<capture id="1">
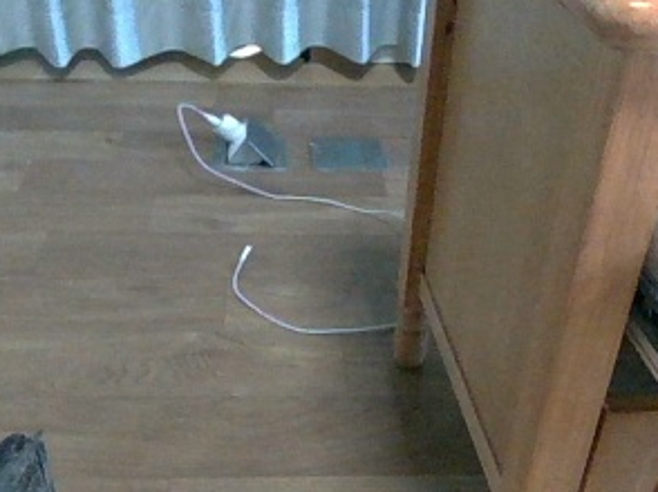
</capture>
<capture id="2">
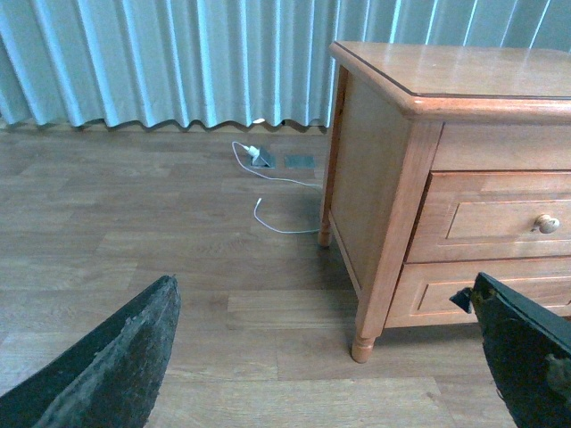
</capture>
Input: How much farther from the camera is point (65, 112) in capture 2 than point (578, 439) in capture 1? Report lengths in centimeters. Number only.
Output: 111.6
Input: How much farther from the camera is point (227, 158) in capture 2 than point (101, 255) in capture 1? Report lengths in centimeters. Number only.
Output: 31.1
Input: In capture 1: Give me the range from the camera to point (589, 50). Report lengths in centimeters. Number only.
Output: 43.8
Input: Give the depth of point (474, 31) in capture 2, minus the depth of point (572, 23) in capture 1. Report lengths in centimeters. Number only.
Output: 100.3
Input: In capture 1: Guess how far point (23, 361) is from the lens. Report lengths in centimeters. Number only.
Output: 97.7
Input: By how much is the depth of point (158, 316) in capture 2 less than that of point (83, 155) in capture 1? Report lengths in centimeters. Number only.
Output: 138.2
